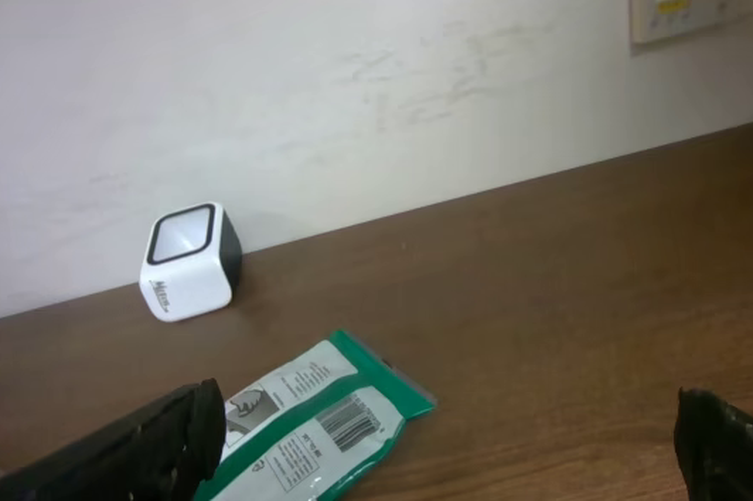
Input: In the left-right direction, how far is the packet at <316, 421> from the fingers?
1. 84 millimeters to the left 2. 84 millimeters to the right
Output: 1. 84 millimeters to the left
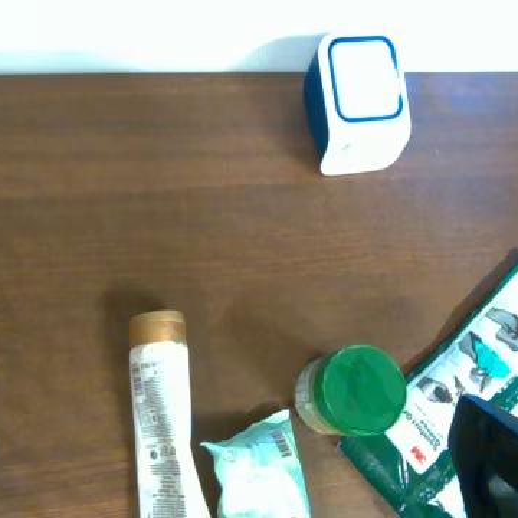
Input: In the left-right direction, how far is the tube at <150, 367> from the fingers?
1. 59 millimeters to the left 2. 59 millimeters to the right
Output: 1. 59 millimeters to the left
